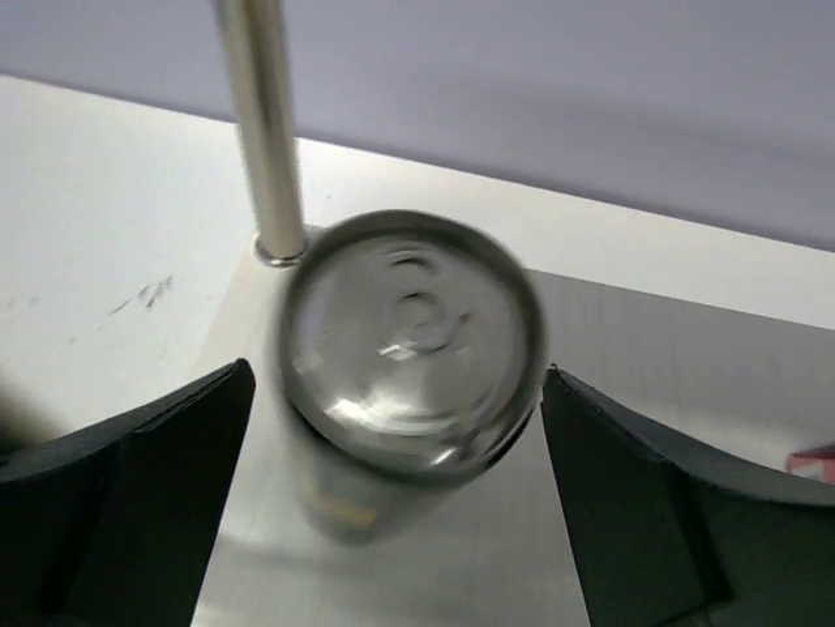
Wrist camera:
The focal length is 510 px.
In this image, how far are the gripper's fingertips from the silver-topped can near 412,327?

About 5.5 centimetres.

